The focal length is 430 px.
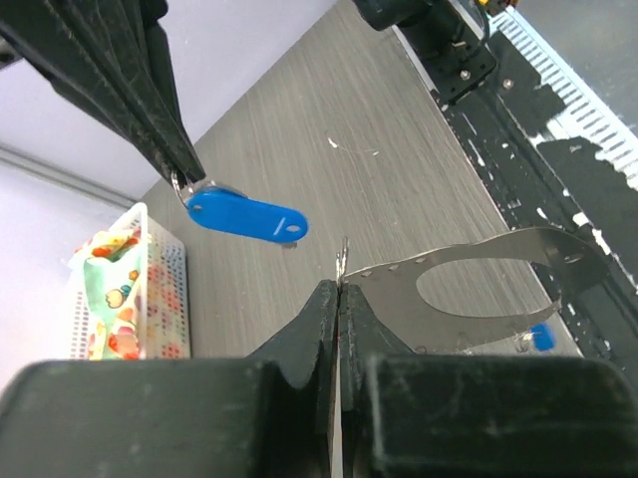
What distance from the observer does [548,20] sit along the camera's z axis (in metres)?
0.447

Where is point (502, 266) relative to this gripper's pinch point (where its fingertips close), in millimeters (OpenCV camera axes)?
(168, 7, 249)

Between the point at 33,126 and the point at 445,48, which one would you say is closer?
the point at 445,48

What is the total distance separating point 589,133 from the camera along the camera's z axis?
38.1 centimetres

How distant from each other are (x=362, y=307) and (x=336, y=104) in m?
0.579

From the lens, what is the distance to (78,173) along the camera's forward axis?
96.8 cm

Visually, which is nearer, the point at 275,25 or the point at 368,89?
the point at 368,89

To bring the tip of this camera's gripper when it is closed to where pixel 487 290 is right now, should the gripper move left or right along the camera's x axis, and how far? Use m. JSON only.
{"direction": "right", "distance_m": 0.154}

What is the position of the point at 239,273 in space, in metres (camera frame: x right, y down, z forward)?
(-0.121, 0.053, 0.672)

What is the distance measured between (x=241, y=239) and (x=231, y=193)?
1.754 feet

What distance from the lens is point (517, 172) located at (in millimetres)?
418

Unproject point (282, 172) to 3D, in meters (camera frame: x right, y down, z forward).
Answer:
(-0.056, -0.104, 0.684)

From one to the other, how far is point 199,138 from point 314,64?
0.324m

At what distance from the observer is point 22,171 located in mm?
909

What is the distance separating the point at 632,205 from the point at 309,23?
2.091ft

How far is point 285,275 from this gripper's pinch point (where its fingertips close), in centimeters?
45.6

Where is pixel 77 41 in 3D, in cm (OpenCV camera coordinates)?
(-7.6, -6.2, 14.0)

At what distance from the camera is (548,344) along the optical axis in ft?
1.146

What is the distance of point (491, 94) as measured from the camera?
466 millimetres

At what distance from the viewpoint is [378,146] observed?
561mm

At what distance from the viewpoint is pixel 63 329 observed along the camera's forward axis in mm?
802

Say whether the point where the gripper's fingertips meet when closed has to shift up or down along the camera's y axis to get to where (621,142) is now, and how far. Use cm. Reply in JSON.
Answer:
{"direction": "up", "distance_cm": 10.3}

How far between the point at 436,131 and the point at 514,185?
0.128 m

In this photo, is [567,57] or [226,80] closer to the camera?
[567,57]

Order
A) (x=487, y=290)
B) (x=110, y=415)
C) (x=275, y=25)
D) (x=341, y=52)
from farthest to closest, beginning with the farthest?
(x=275, y=25) > (x=341, y=52) > (x=487, y=290) > (x=110, y=415)

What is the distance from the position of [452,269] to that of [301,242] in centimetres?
23.3

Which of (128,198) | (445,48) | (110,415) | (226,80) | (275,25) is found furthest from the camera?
(128,198)
